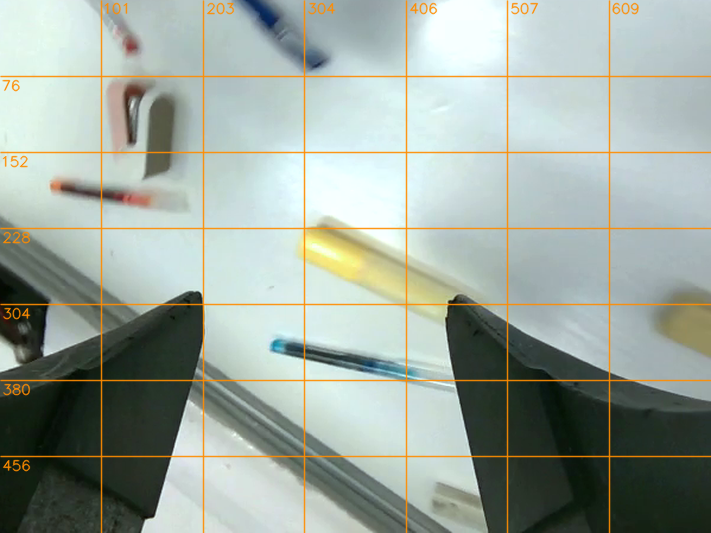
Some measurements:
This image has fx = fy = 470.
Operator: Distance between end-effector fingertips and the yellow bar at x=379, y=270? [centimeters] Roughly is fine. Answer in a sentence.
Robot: I estimate 14 cm.
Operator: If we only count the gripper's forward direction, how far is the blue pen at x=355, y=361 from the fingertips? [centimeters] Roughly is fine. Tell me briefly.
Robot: Approximately 7 cm.
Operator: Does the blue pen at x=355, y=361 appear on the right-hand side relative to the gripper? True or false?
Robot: True.
